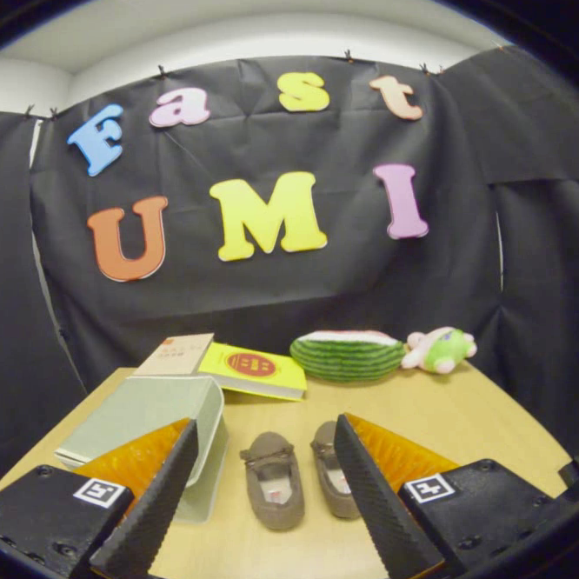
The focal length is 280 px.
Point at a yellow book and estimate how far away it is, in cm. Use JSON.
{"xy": [251, 371], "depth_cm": 68.5}
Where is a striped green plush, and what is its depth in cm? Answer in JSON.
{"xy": [341, 356], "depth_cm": 64.8}
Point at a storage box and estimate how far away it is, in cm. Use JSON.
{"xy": [147, 402], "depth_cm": 40.2}
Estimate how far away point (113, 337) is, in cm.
97.2
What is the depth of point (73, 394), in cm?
93.2
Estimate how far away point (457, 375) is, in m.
0.623
